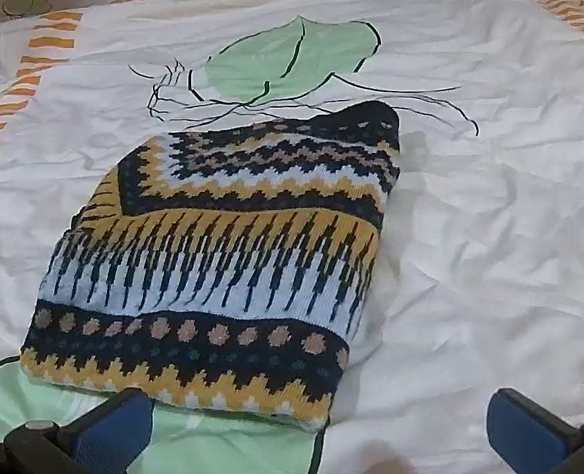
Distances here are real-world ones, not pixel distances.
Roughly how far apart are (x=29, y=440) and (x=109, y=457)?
28mm

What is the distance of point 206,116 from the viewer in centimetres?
52.5

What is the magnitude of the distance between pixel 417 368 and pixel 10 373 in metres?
0.24

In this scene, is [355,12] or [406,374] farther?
[355,12]

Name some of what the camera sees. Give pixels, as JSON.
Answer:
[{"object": "sweater", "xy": [226, 256]}]

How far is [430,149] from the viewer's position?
0.40 metres

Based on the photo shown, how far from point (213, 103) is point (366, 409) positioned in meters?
0.41

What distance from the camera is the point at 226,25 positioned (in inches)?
27.51

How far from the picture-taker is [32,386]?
0.902 feet

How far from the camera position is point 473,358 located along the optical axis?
24.3 cm

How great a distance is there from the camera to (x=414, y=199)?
35.0 cm

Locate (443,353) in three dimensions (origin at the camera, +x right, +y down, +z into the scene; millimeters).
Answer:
(75, 58, 248)

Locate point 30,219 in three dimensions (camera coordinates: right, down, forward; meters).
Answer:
(-0.237, -0.019, 0.431)

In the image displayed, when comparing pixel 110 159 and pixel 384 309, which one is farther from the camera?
pixel 110 159

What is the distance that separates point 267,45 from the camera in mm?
651

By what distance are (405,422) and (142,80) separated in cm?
55.4

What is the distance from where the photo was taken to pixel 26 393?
274 millimetres

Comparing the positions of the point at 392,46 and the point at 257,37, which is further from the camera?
the point at 257,37
